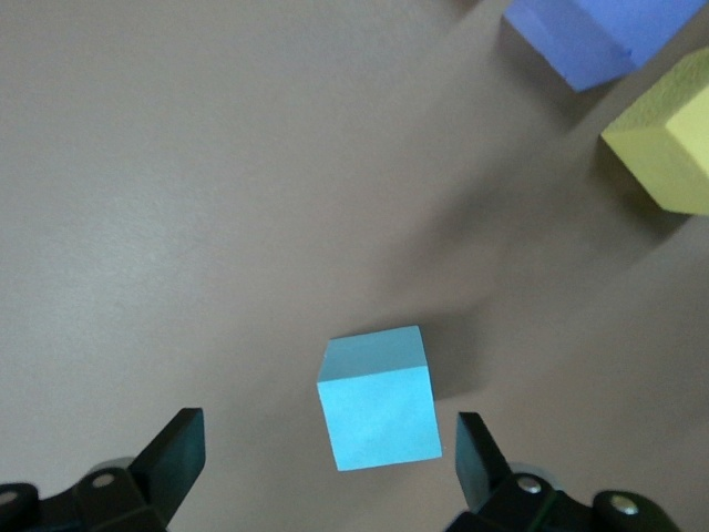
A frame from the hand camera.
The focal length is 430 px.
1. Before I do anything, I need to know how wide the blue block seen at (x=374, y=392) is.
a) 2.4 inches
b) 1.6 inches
a
